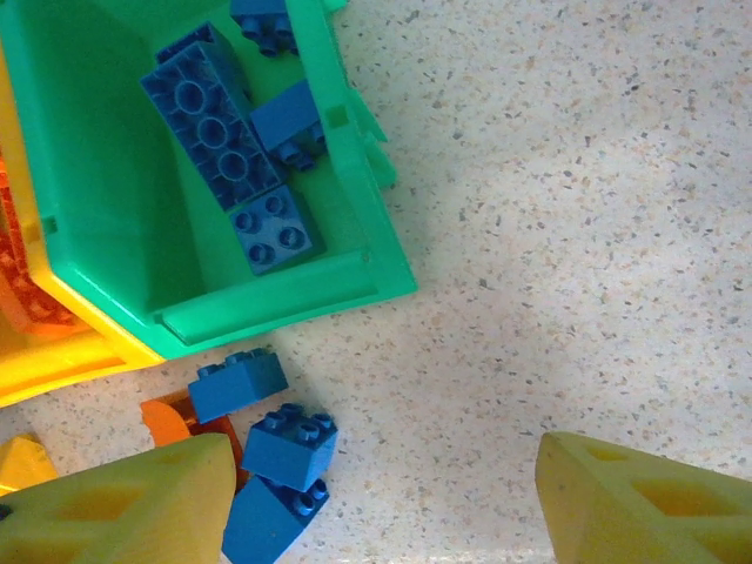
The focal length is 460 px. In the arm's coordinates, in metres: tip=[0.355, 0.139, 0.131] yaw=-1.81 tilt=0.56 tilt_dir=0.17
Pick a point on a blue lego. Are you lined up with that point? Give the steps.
Blue lego: pixel (249, 376)
Going straight down, the gripper lands at: (446, 374)
Error right in the image ≈ -0.081 m
Error up in the image ≈ 0.001 m
Image right, in the arm's axes = (cos(yaw), sin(yaw)) = (cos(-1.81), sin(-1.81)) = (-0.237, -0.972)
Image up, in the arm's axes = (-sin(yaw), cos(yaw)) = (0.972, -0.237)
Move = error right × image right + error up × image up = -0.081 × (-0.237, -0.972) + 0.001 × (0.972, -0.237) = (0.020, 0.078) m
New position = tip + move = (0.355, 0.139) + (0.020, 0.078) = (0.375, 0.217) m
Length of the move = √(0.020² + 0.078²) = 0.081 m
Lined up (within 0.02 m)? 0.081 ≥ 0.02, so no
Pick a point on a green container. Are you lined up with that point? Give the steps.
Green container: pixel (139, 237)
Going straight down, the gripper lands at: (446, 374)
Error right in the image ≈ -0.125 m
Error up in the image ≈ 0.061 m
Image right, in the arm's axes = (cos(yaw), sin(yaw)) = (cos(-1.81), sin(-1.81)) = (-0.237, -0.972)
Image up, in the arm's axes = (-sin(yaw), cos(yaw)) = (0.972, -0.237)
Move = error right × image right + error up × image up = -0.125 × (-0.237, -0.972) + 0.061 × (0.972, -0.237) = (0.089, 0.107) m
New position = tip + move = (0.355, 0.139) + (0.089, 0.107) = (0.444, 0.246) m
Length of the move = √(0.089² + 0.107²) = 0.139 m
Lined up (within 0.02 m)? 0.139 ≥ 0.02, so no
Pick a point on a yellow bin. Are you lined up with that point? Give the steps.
Yellow bin: pixel (38, 364)
Going straight down, the gripper lands at: (446, 374)
Error right in the image ≈ -0.184 m
Error up in the image ≈ 0.004 m
Image right, in the arm's axes = (cos(yaw), sin(yaw)) = (cos(-1.81), sin(-1.81)) = (-0.237, -0.972)
Image up, in the arm's axes = (-sin(yaw), cos(yaw)) = (0.972, -0.237)
Move = error right × image right + error up × image up = -0.184 × (-0.237, -0.972) + 0.004 × (0.972, -0.237) = (0.047, 0.178) m
New position = tip + move = (0.355, 0.139) + (0.047, 0.178) = (0.402, 0.317) m
Length of the move = √(0.047² + 0.178²) = 0.184 m
Lined up (within 0.02 m)? 0.184 ≥ 0.02, so no
